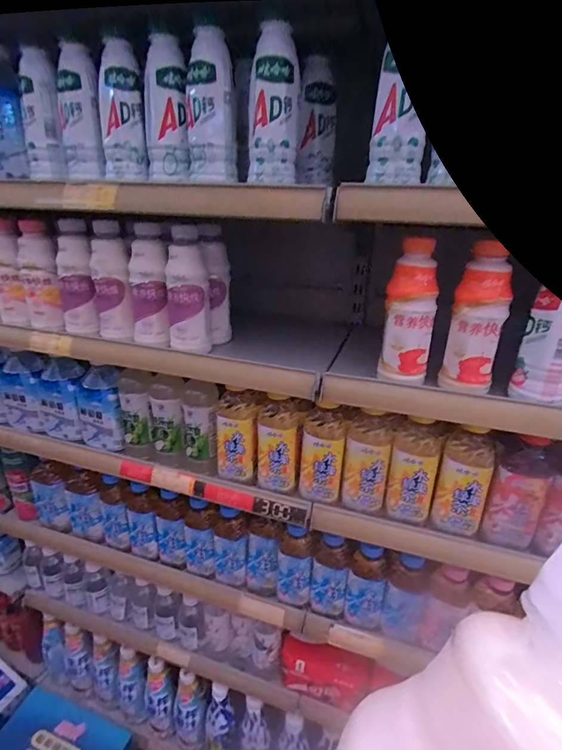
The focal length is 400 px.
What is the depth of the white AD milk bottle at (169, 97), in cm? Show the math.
Edges: (162, 32), (169, 182)
Actual span: about 20.3 cm
Span in pixels = sqrt((169 - 162)^2 + (182 - 32)^2) = 150 px
Depth = focal length * actual span / span in pixels = 400 * 20.3 / 150 = 54.1 cm
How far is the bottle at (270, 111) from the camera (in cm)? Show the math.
Edges: (277, 19), (271, 184)
Actual span: about 20.8 cm
Span in pixels = sqrt((277 - 271)^2 + (184 - 19)^2) = 165 px
Depth = focal length * actual span / span in pixels = 400 * 20.8 / 165 = 50.4 cm
